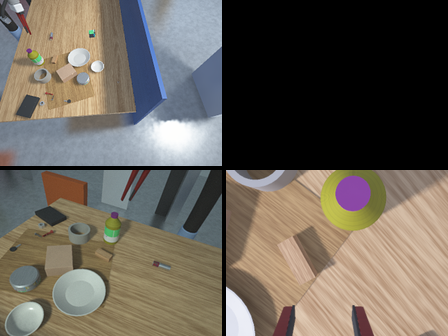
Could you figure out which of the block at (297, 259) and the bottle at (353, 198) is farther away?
the block
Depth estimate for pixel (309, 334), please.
around 36.6 centimetres
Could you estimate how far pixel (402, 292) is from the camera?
around 34.6 centimetres
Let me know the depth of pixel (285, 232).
around 34.3 centimetres
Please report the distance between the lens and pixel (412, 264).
around 33.9 centimetres
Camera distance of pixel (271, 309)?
around 36.3 centimetres
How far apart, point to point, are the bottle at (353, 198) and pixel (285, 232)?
around 17.7 centimetres
